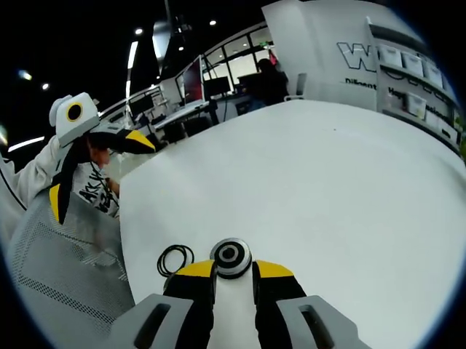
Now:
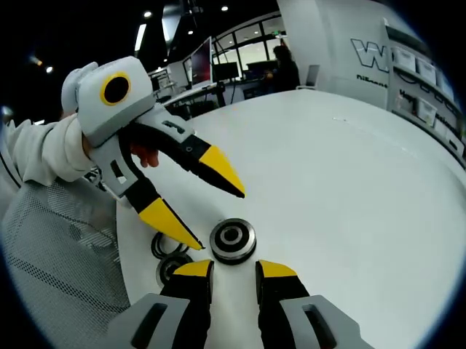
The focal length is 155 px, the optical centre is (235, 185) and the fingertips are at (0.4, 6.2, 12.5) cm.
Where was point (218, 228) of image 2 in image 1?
[217, 248]
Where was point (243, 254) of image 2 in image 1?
[240, 270]
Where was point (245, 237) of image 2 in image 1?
[241, 255]
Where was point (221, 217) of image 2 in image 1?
[219, 237]
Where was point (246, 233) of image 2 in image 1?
[242, 251]
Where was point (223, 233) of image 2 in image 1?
[222, 252]
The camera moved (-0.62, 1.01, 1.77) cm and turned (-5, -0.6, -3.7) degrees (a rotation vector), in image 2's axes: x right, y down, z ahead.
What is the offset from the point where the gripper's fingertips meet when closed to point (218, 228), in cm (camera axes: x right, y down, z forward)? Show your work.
In image 1: (217, 248)
Lens distortion: small
With the camera's turn undone = (217, 248) rotated by (5, 0.6, 3.7) degrees = (216, 231)
Shift in y = 231 - 228 = 3 px, too small to triangulate
Depth ≈ 14.4 cm
Right of the camera ≈ -1.6 cm
Down from the camera ≈ 4.2 cm
From the fingertips = (right, down, depth) - fingertips = (-1.6, 4.2, 14.4) - (0.4, 6.2, 12.5) = (-2.0, -2.0, 1.9) cm
Would closing now pinch that exact spot? no
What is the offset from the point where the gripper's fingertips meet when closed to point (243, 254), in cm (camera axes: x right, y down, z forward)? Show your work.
In image 1: (240, 270)
Lens distortion: too large to triangulate
Depth ≈ 12.2 cm
Right of the camera ≈ 0.7 cm
Down from the camera ≈ 6.0 cm
From the fingertips = (right, down, depth) - fingertips = (0.7, 6.0, 12.2) - (0.4, 6.2, 12.5) = (0.3, -0.2, -0.3) cm
Would closing now pinch that exact spot? yes
